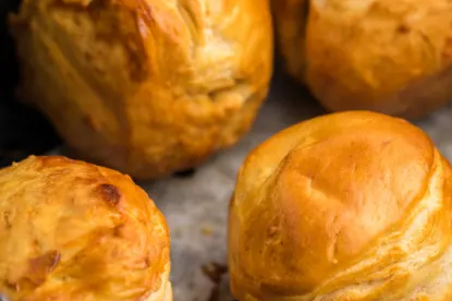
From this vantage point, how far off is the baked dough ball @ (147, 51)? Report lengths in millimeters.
418 millimetres
